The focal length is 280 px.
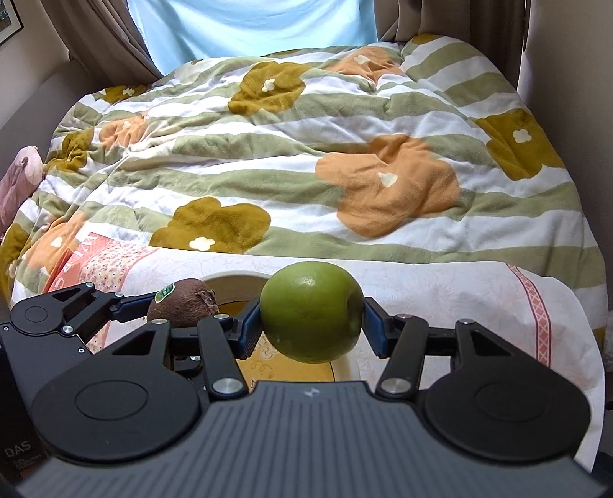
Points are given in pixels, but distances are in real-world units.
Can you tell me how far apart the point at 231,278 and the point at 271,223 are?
29.1 centimetres

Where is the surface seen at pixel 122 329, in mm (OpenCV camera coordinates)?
(-214, 108, 262)

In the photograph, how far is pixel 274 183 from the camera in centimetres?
56.0

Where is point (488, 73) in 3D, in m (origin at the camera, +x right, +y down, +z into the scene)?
(0.506, -0.457, 0.594)

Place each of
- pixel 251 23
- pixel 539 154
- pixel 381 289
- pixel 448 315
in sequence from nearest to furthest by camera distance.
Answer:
1. pixel 448 315
2. pixel 381 289
3. pixel 539 154
4. pixel 251 23

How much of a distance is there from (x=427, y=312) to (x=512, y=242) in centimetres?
29.7

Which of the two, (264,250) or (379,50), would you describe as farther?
(379,50)

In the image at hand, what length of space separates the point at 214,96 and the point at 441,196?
0.742 metres

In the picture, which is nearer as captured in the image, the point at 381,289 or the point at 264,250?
the point at 381,289

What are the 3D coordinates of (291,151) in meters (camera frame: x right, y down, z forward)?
(-0.041, -0.186, 0.618)

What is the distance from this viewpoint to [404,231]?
0.479 metres

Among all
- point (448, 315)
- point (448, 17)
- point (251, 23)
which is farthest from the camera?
point (251, 23)

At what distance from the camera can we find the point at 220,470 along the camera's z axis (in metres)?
0.033

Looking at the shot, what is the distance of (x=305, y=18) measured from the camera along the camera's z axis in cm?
98.7

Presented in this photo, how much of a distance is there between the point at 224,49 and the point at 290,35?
0.334 meters

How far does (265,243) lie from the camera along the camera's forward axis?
496mm

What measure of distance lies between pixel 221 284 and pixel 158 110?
0.917 meters

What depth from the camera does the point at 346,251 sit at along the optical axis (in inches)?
18.39

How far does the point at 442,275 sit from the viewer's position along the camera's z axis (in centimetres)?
24.8

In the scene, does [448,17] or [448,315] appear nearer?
[448,315]

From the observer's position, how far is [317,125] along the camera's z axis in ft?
2.043

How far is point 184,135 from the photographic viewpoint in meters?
0.714

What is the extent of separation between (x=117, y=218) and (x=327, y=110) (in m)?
0.619
